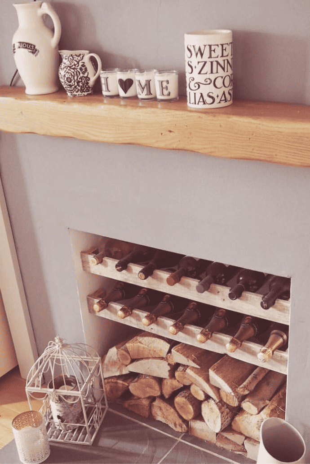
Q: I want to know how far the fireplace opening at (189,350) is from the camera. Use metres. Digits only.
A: 2.25
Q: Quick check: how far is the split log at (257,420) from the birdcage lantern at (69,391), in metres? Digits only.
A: 0.55
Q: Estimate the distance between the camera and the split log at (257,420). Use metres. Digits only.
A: 2.15
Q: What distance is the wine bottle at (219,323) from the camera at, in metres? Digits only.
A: 2.18
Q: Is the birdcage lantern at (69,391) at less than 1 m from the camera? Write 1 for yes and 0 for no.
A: 0
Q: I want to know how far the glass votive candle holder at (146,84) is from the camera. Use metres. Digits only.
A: 1.89
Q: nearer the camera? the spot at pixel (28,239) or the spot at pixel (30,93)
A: spot at pixel (30,93)
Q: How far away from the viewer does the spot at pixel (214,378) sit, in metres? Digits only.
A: 2.18
